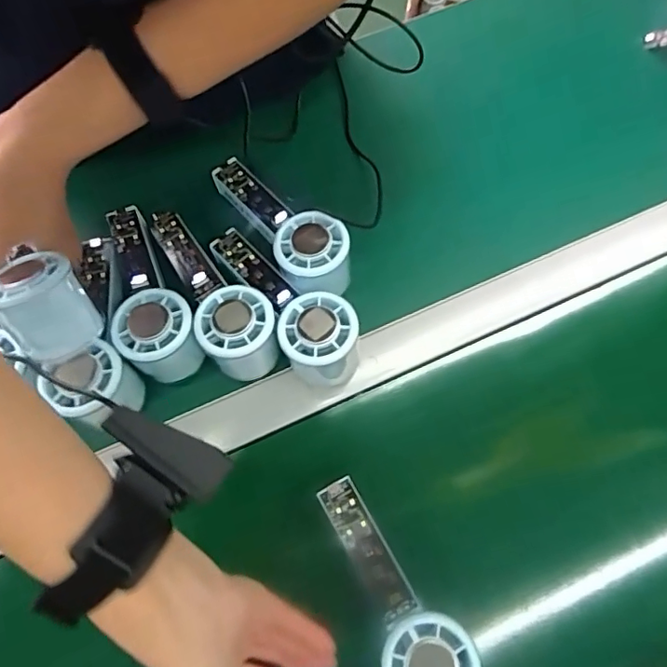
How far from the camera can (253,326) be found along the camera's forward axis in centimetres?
37.2

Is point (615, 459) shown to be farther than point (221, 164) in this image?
Yes

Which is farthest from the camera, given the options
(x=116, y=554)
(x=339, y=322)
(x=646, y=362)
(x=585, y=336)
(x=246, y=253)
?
(x=585, y=336)

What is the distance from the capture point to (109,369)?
0.36 metres

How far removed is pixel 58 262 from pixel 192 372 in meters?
0.13

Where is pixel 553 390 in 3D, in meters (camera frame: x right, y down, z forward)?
(0.447, 0.116, 1.046)

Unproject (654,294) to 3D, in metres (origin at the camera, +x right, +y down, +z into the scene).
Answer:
(0.544, -0.066, 0.874)

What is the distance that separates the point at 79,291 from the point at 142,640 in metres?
0.23

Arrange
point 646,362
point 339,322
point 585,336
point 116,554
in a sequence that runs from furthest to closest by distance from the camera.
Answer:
point 585,336
point 646,362
point 339,322
point 116,554

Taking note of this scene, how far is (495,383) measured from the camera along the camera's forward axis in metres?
1.13

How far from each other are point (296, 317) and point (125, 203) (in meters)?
0.19

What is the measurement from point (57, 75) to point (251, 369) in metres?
0.23

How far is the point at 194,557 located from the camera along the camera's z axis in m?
0.26

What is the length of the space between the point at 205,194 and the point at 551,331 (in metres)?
0.82

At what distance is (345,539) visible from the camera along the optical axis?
35.5cm

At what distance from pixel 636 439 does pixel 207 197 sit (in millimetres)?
870

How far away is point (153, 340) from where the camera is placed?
0.37 metres

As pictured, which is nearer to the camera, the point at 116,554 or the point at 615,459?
the point at 116,554

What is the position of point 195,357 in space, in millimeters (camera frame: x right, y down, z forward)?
(-109, 19, 406)

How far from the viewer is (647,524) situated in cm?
89.2

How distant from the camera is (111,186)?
43.5 centimetres

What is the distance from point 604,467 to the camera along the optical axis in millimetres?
959

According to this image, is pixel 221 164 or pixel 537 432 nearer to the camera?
pixel 221 164
